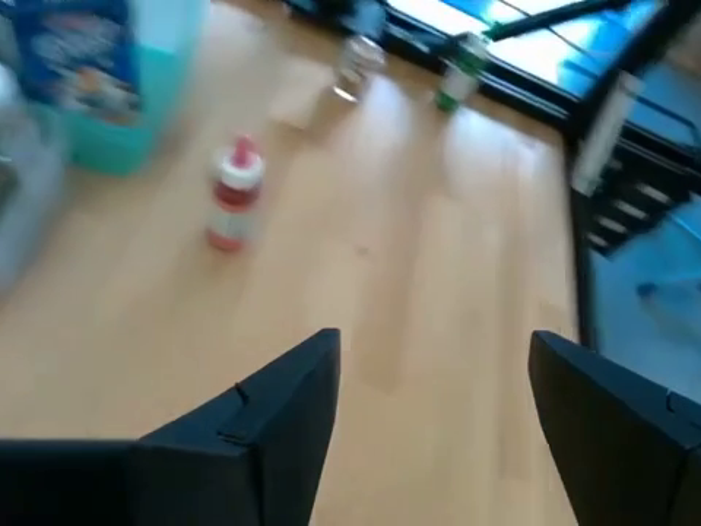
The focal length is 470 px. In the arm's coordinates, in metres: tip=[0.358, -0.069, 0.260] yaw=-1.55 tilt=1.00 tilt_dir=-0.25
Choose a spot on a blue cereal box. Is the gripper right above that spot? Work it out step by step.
Blue cereal box: pixel (62, 41)
Where the gripper would land: (254, 502)
Gap right in the image ≈ -0.189 m
Gap up in the image ≈ 0.259 m
Image right, in the arm's axes = (cos(yaw), sin(yaw)) = (cos(-1.55), sin(-1.55)) = (0.021, -1.000)
Image up, in the arm's axes = (-sin(yaw), cos(yaw)) = (1.000, 0.021)
Move = gap right · image right + gap up · image up = -0.189 · (0.021, -1.000) + 0.259 · (1.000, 0.021) = (0.255, 0.194) m
New position = tip + move = (0.358, -0.069) + (0.255, 0.194) = (0.613, 0.125) m
Length of the move = √(0.255² + 0.194²) = 0.320 m
Lined up (within 0.02 m)? 0.320 ≥ 0.02, so no
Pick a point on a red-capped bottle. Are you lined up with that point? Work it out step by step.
Red-capped bottle: pixel (241, 167)
Where the gripper would land: (254, 502)
Gap right in the image ≈ -0.056 m
Gap up in the image ≈ 0.191 m
Image right, in the arm's axes = (cos(yaw), sin(yaw)) = (cos(-1.55), sin(-1.55)) = (0.021, -1.000)
Image up, in the arm's axes = (-sin(yaw), cos(yaw)) = (1.000, 0.021)
Move = gap right · image right + gap up · image up = -0.056 · (0.021, -1.000) + 0.191 · (1.000, 0.021) = (0.190, 0.060) m
New position = tip + move = (0.358, -0.069) + (0.190, 0.060) = (0.548, -0.009) m
Length of the move = √(0.190² + 0.060²) = 0.199 m
Lined up (within 0.02 m)? 0.199 ≥ 0.02, so no
